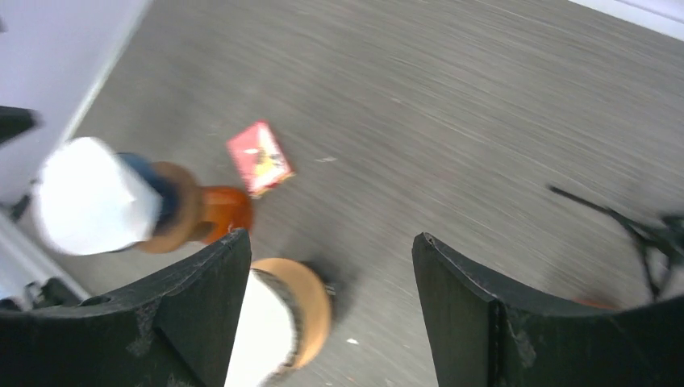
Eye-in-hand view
[request] How far apart are the jaw tips and the black mini tripod?
[1] 3.5 inches
[2] 7.1 inches
[3] 1.8 inches
[4] 14.3 inches
[reply] [4] 14.3 inches
